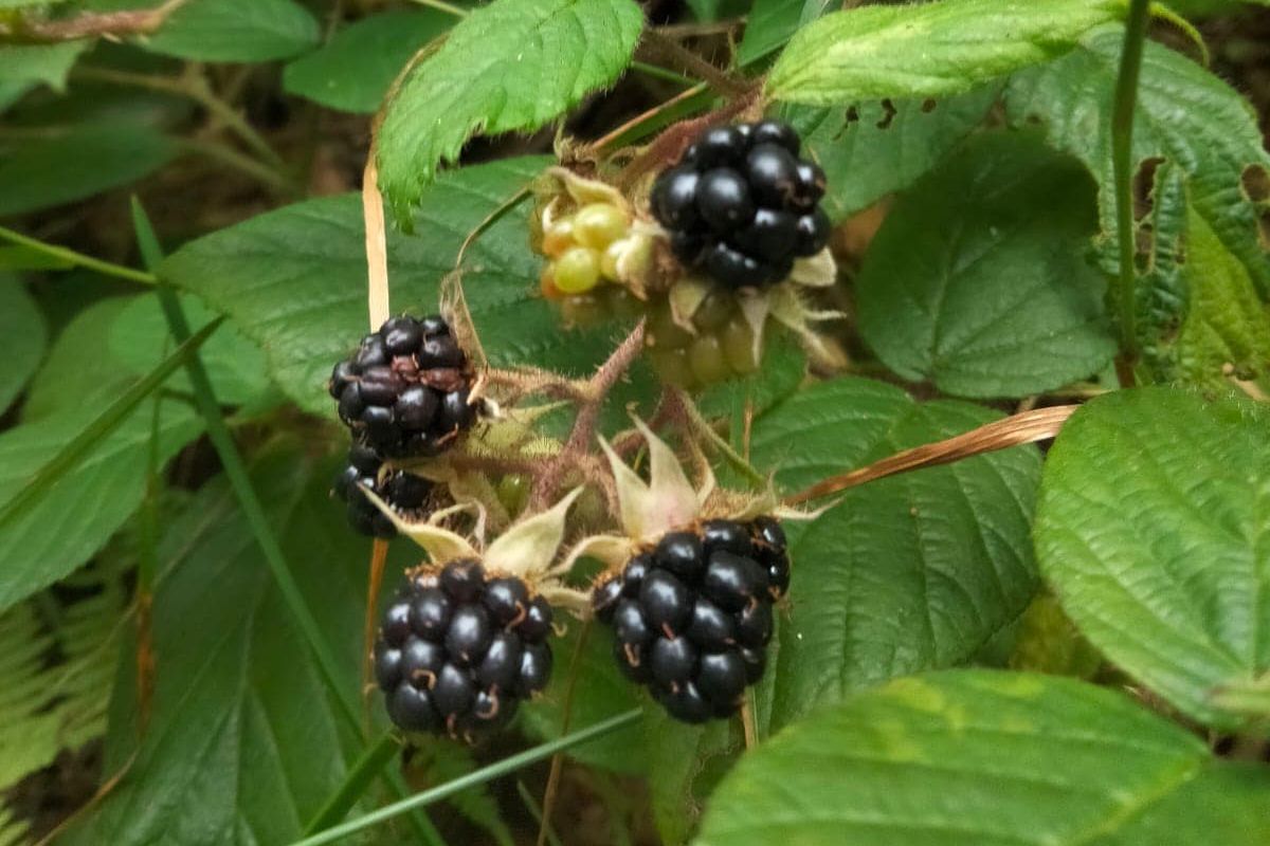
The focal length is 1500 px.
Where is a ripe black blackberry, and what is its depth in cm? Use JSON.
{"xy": [699, 614], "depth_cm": 14.4}
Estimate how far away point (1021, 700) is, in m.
0.132
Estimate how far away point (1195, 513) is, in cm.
14.8
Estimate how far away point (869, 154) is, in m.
0.197
